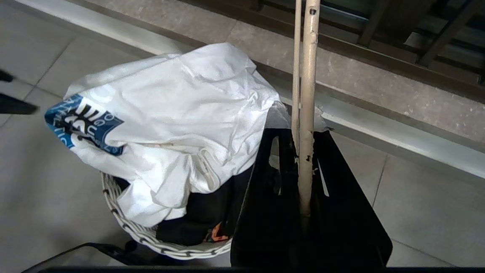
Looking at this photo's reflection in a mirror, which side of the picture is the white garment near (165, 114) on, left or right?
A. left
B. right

B

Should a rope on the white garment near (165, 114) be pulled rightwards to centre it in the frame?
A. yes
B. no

A

